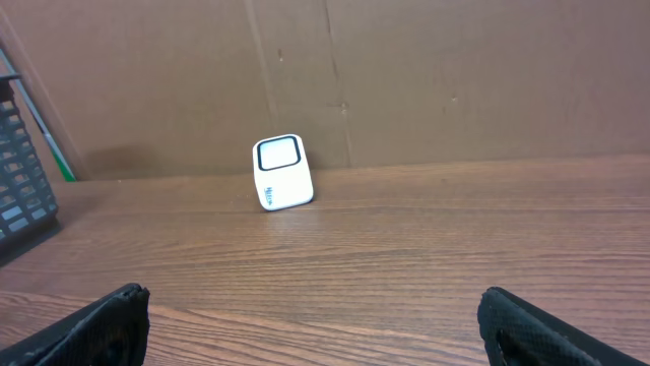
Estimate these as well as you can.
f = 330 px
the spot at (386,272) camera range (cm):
36.9
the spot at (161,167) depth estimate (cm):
81.5
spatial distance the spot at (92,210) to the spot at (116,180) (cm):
17.8
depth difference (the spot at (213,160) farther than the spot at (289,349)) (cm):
45.1
